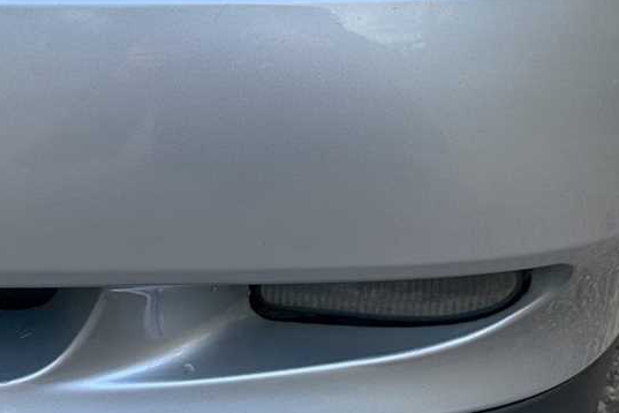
quick q: the fog lamp mesh vent under 10 ft from the cam? yes
distance camera the surface at (324, 309)
(in feet) No need to be exact. Depth: 4 ft.
Depth to the surface at (413, 196), please. (in feet) No need to be exact. It's about 4 ft away.
What's the distance to the surface at (265, 55) from the camera position in feet? No need to be exact. Somewhere near 4 ft.
Need depth of the surface at (92, 211) from the camera. (in feet) No need to be exact. Depth: 4 ft.
